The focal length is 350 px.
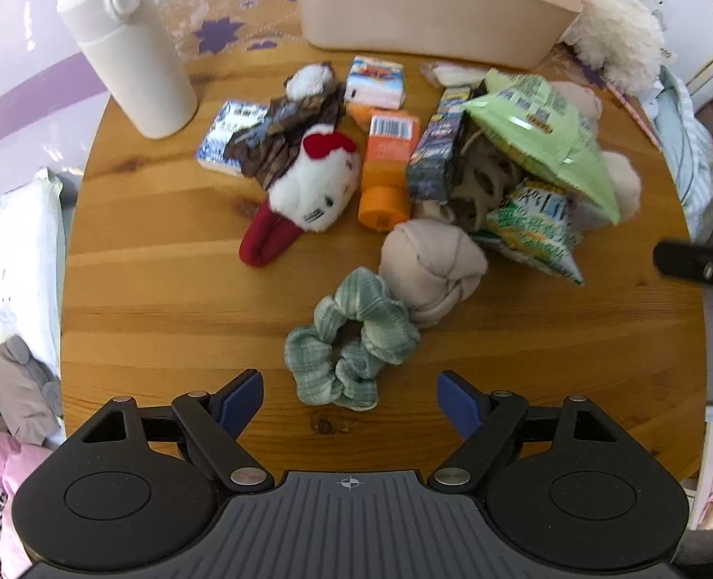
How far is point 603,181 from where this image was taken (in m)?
0.170

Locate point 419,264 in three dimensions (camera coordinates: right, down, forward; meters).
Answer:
(0.035, -0.014, 0.191)

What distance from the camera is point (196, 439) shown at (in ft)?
0.237

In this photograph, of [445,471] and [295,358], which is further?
[295,358]

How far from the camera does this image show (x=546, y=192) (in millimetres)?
206

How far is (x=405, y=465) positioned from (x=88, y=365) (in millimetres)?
270

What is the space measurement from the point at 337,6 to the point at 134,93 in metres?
0.187

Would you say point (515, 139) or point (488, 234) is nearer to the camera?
point (515, 139)

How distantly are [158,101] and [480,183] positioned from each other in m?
0.262

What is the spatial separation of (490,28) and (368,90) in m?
0.155

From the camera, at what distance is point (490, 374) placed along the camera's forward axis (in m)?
0.244

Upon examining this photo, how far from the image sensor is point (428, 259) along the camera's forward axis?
190mm

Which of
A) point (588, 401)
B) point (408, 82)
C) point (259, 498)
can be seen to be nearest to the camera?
point (259, 498)

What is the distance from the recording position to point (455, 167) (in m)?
0.209

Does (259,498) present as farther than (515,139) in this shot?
No

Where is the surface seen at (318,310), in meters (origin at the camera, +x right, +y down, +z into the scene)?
(-0.024, 0.013, 0.223)

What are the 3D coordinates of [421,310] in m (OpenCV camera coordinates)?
(0.040, 0.013, 0.211)

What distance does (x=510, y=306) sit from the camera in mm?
256

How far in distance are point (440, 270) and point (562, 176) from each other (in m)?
0.098

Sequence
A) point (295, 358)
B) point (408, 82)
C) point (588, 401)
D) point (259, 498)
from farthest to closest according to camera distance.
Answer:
point (408, 82) → point (295, 358) → point (588, 401) → point (259, 498)

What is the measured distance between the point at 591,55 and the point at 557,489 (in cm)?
54.4

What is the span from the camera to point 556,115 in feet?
0.556

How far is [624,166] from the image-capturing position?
0.211 meters
